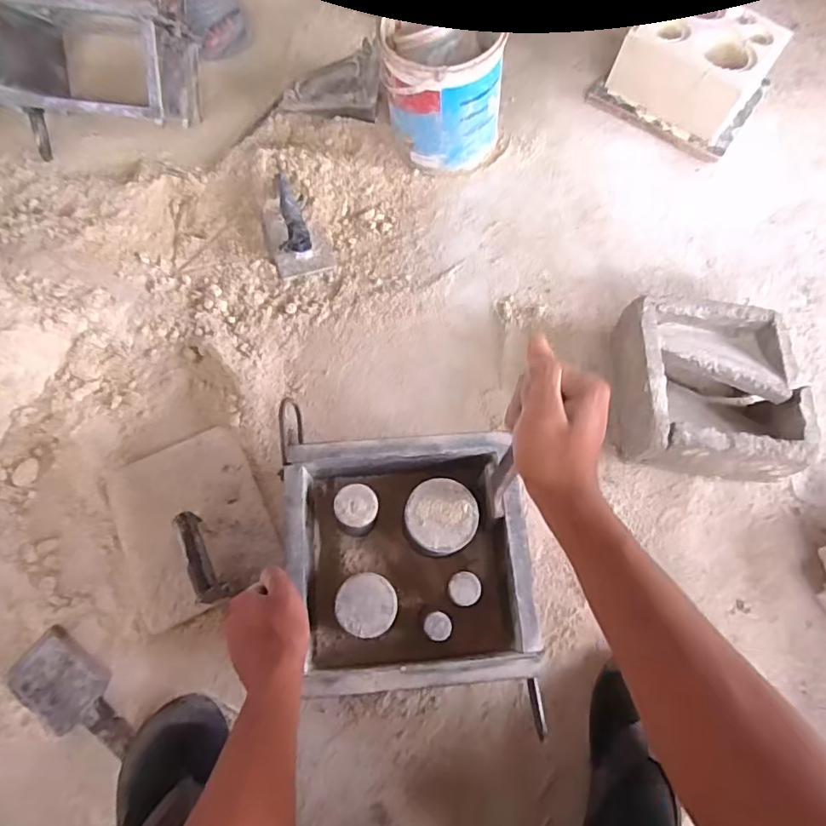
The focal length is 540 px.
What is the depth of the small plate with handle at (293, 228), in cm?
79.6
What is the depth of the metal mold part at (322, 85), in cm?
90.9
